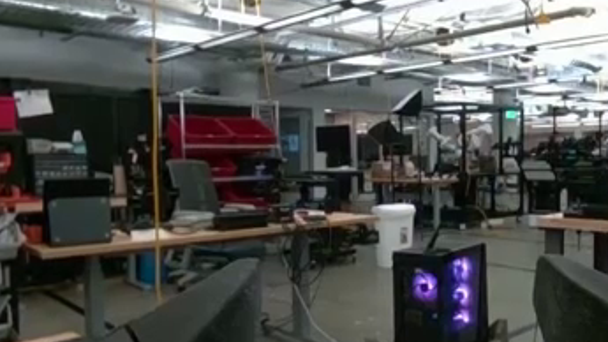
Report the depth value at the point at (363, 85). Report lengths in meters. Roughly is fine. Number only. 4.8
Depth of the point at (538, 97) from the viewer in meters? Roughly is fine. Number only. 4.5
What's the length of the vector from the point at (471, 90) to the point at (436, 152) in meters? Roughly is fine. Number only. 0.6
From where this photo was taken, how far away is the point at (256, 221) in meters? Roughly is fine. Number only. 2.6
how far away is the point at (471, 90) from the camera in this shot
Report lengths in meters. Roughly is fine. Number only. 4.7
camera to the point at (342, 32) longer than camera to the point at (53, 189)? yes
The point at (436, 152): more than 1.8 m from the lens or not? yes
